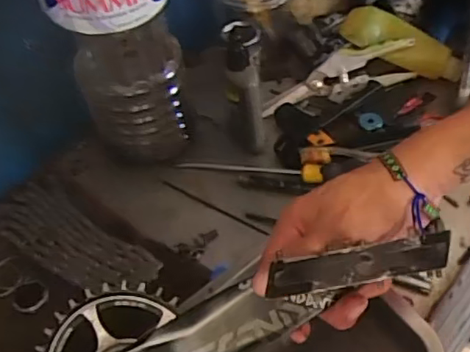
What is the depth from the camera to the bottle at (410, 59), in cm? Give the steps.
Edge pixels: (346, 17), (460, 72)
Actual span parallel to the image plane: about 15.0 cm
Apparent span = sqrt((460 - 346)^2 + (72 - 17)^2) = 127 px
Focal length: about 590 px
Distance = focal length * actual span / apparent span = 590 * 15.0 / 127 = 69.7 cm
